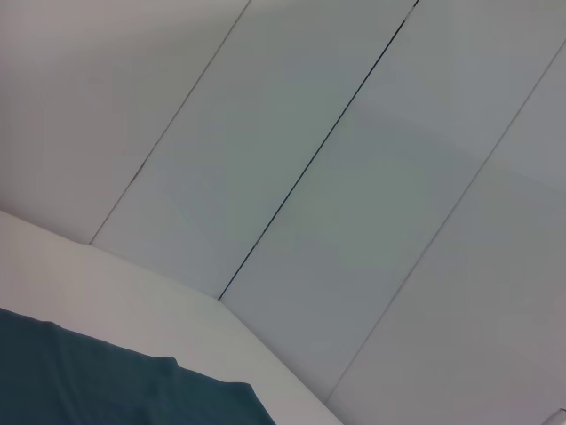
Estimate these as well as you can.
[request] camera to the surface at <55, 316> distance pls
Reply in plain English.
[reply] I'd say 67.1 centimeters.
[request] camera to the surface at <535, 133> distance pls
Reply in plain English.
[reply] I'd say 103.4 centimeters.
[request] camera to the surface at <553, 122> distance pls
Reply in plain English.
[reply] I'd say 102.3 centimeters.
[request] camera to the surface at <51, 50> distance pls
Reply in plain English.
[reply] I'd say 89.2 centimeters.
